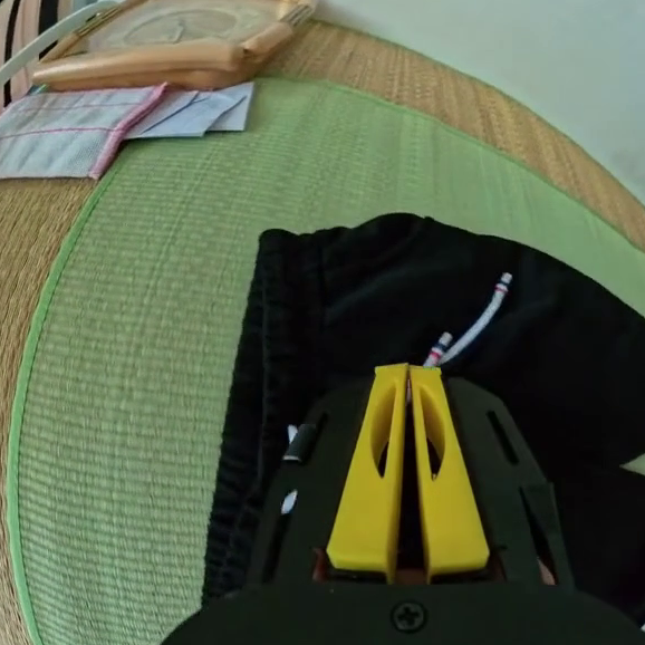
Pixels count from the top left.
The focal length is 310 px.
the surface at (294, 183) distance to camera (mm): 318
camera proximity the surface at (228, 188) vs the surface at (227, 337): surface at (227, 337)
viewer distance to the surface at (259, 136) (mm): 340
the surface at (161, 403) distance from lens (mm): 216
the surface at (536, 127) distance to camera (mm): 547
